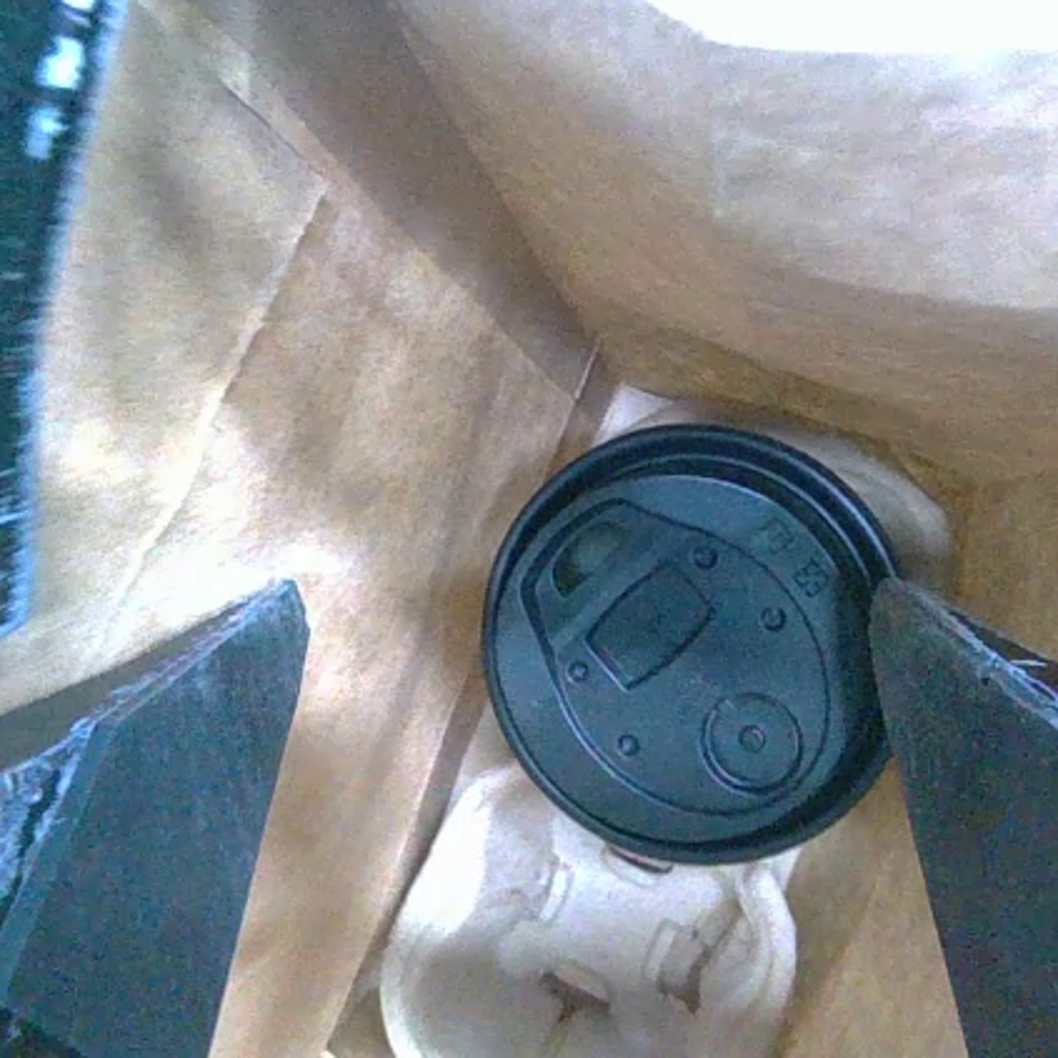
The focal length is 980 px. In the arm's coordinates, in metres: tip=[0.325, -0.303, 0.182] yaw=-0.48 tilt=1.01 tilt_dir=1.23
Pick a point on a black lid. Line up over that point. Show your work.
Black lid: at (684, 581)
Spot straight below the gripper: (633, 606)
Offset right in the picture ~ 0.010 m
Offset up in the picture ~ 0.005 m
Picture right, in the arm's axes = (cos(yaw), sin(yaw)) = (cos(-0.48), sin(-0.48)) = (0.887, -0.462)
Picture up, in the arm's axes = (-sin(yaw), cos(yaw)) = (0.462, 0.887)
Move = offset right * picture right + offset up * picture up = 0.010 * (0.887, -0.462) + 0.005 * (0.462, 0.887) = (0.011, 0.000) m
Goal = tip + move = (0.325, -0.303) + (0.011, 0.000) = (0.336, -0.303) m
Length of the move = sqrt(0.011**2 + 0.000**2) = 0.011 m
Lined up already (within 0.02 m)? 0.011 < 0.02, so yes
